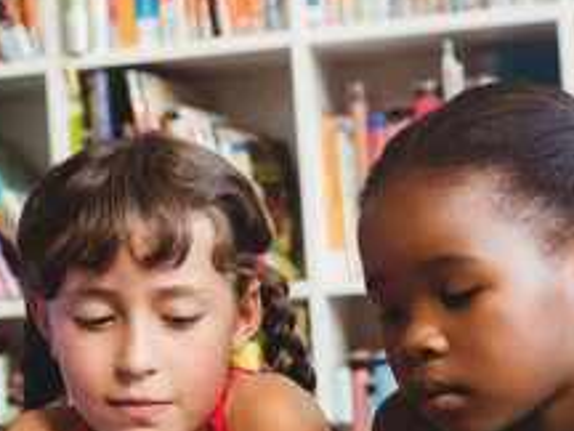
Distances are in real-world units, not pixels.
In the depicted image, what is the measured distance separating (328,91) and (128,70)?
447mm

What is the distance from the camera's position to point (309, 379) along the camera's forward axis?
1.68 m

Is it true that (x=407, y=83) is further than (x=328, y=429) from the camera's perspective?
Yes

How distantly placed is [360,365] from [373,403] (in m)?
0.08

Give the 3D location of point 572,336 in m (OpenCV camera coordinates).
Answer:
(0.25, 0.11, 1.11)

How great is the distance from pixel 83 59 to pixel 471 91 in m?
1.36

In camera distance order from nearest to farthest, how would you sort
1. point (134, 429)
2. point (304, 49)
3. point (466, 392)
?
point (466, 392) < point (134, 429) < point (304, 49)

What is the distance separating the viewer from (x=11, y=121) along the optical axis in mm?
2863

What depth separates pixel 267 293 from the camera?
1.57 m

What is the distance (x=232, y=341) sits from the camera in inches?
57.4

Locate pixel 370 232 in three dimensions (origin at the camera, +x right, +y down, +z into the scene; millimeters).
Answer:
(74, 16, 1131)

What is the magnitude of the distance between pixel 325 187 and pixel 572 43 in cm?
53

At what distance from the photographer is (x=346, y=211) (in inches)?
96.7

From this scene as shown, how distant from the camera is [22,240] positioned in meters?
1.48

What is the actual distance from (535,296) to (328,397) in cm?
138

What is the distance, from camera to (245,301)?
1502mm

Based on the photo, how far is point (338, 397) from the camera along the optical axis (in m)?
2.44

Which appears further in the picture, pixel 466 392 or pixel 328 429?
pixel 328 429

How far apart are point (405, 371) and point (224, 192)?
463mm

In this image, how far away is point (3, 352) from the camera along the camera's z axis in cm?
263

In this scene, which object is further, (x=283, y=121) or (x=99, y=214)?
(x=283, y=121)

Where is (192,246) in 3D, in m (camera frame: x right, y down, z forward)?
(-0.11, 0.03, 1.40)

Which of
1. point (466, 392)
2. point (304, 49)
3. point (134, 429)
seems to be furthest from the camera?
point (304, 49)
